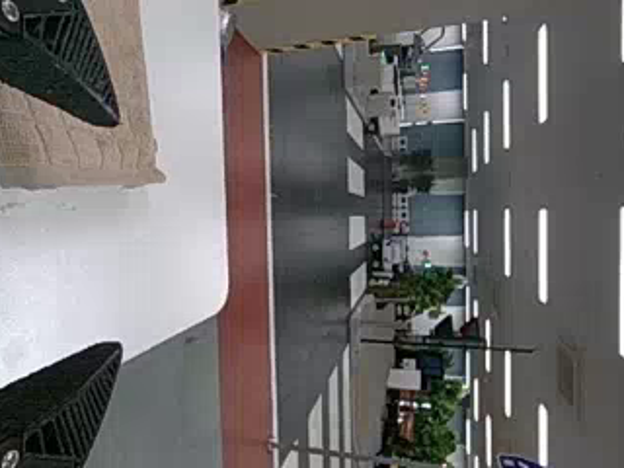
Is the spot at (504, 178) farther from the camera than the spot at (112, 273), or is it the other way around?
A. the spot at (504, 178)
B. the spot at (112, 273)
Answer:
A.
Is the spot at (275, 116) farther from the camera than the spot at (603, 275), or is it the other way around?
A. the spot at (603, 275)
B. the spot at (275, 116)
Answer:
A.
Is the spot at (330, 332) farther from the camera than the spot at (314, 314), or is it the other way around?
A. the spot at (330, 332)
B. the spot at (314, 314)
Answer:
A.
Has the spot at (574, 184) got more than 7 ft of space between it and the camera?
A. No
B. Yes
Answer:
B.
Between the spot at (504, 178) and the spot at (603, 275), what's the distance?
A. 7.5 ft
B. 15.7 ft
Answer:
B.
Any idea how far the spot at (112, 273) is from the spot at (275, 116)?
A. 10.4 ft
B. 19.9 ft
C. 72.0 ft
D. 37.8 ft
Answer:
A.
